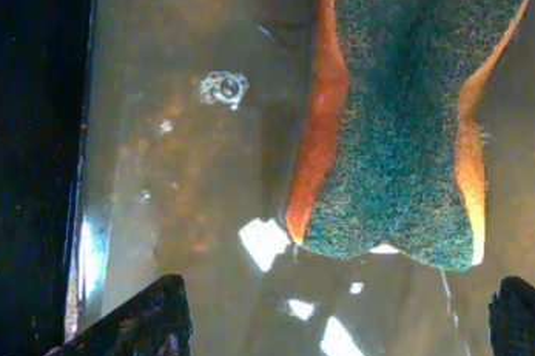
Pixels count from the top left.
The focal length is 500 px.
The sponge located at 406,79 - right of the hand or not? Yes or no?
Yes.
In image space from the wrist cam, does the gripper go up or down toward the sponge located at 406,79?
Up.
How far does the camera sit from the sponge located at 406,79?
114 mm.
